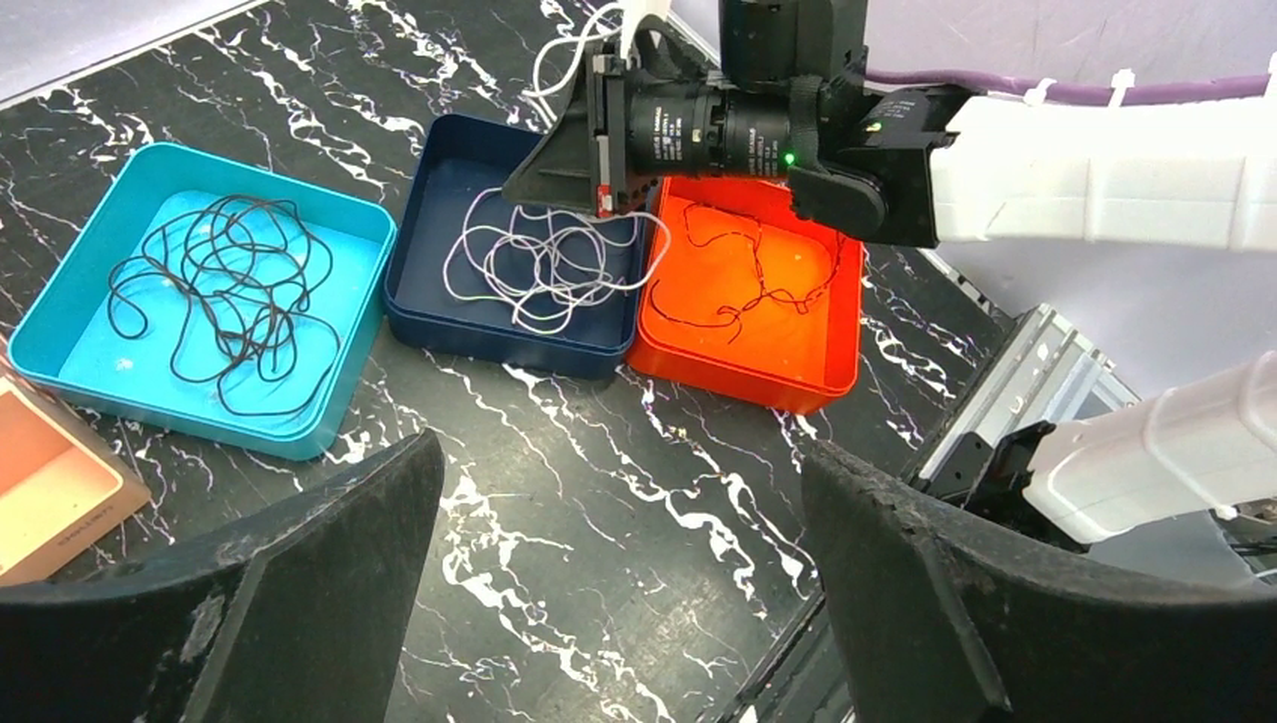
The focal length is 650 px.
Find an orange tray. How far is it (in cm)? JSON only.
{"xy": [759, 372], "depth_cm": 50.6}
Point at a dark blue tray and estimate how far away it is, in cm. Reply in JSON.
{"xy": [476, 149], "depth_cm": 56.1}
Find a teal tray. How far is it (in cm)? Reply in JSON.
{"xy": [109, 372], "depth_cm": 44.1}
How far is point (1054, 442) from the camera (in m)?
0.420
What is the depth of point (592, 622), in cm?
46.0
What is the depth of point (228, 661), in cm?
7.0
